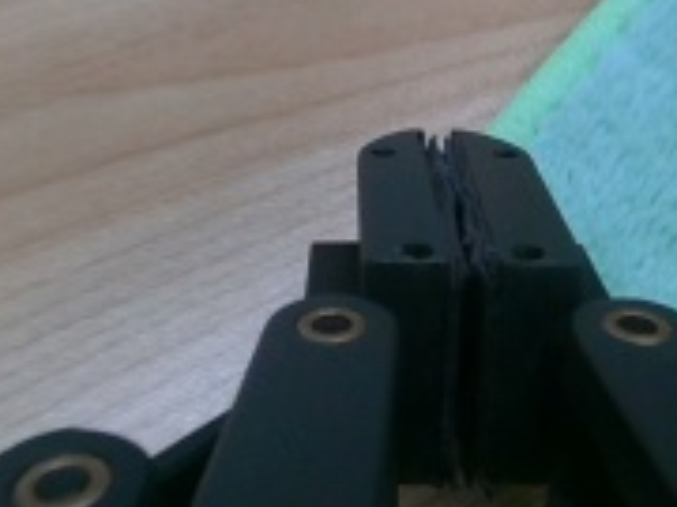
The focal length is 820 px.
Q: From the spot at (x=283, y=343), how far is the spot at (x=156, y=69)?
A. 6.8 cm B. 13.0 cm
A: A.
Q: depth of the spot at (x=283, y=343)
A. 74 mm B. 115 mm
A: A.
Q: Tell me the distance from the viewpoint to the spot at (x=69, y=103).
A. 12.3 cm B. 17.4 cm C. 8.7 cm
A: A.
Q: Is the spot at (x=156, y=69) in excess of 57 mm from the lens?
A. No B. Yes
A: B.
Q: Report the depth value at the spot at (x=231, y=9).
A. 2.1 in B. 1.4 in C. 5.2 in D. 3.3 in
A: C.
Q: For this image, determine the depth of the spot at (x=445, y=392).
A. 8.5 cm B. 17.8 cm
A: A.
